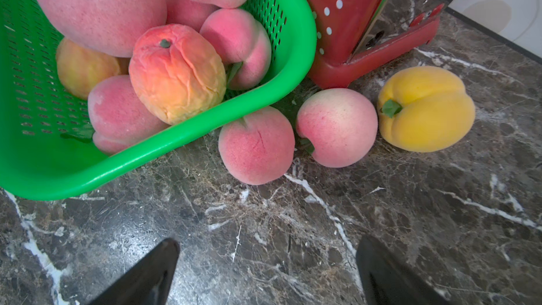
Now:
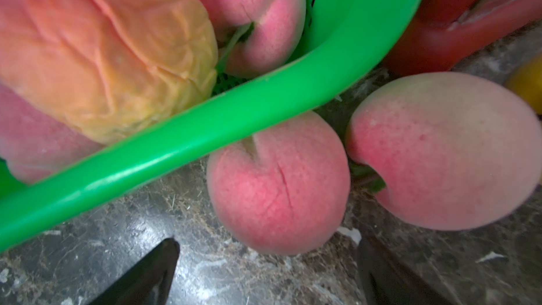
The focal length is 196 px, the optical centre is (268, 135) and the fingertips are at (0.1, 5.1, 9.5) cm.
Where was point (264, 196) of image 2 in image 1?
[252, 142]
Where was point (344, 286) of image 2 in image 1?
[298, 213]
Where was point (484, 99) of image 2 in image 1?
[347, 100]
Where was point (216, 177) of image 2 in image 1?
[227, 139]
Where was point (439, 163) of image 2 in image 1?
[329, 128]
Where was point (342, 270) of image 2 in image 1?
[297, 204]
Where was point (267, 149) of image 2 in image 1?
[251, 123]
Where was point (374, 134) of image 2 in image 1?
[305, 119]
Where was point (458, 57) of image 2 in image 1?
[350, 80]
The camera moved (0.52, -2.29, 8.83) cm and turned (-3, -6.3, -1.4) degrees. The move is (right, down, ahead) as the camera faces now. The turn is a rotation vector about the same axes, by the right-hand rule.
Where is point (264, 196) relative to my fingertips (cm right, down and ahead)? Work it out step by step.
In image 1: (252, 142)
Lens distortion: small
Without the rotation = (252, 142) rotated by (3, 6.3, 1.4) degrees = (274, 132)
Disparity in y = 132 - 196 = -64 px
Pixels from centre = 132 - 135 = -3 px
Depth = (focal length * move down - pixels from centre * move ahead) / disparity = (196 * (-2.29) - (-3) * 8.83) / (-64) = (-448.84 - (-26.49)) / (-64) = -422.35 / (-64) = 6.6 cm
Right of the camera: about -0.1 cm
Down from the camera: about 1.9 cm
Offset = (right, down, depth) - fingertips = (-0.1, 1.9, 6.6) - (0.1, 5.1, 9.5) = (-0.2, -3.2, -2.9) cm
Is that point where the fingertips would close? no
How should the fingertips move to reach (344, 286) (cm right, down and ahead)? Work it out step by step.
In image 1: (298, 213)
Lens distortion: small
Without the rotation = (298, 213) rotated by (3, 6.3, 1.4) degrees = (318, 204)
Disparity in y = 204 - 286 = -82 px
Pixels from centre = 204 - 135 = 69 px
Depth = (focal length * move down - pixels from centre * move ahead) / disparity = (196 * (-2.29) - 69 * 8.83) / (-82) = (-448.84 - 609.27) / (-82) = -1058.11 / (-82) = 12.9 cm
Right of the camera: about 5.0 cm
Down from the camera: about 9.3 cm
Offset = (right, down, depth) - fingertips = (5.0, 9.3, 12.9) - (0.1, 5.1, 9.5) = (4.9, 4.2, 3.4) cm
Is that point where the fingertips would close? no
